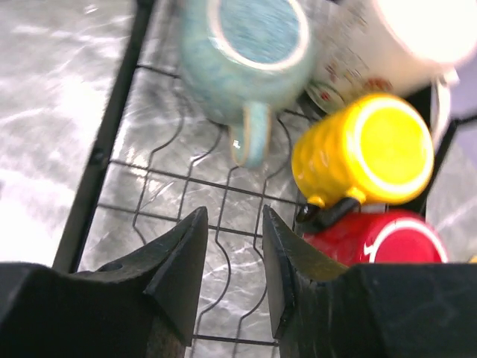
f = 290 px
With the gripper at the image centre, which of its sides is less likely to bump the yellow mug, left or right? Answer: Left
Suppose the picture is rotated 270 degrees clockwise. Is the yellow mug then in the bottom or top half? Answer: Top
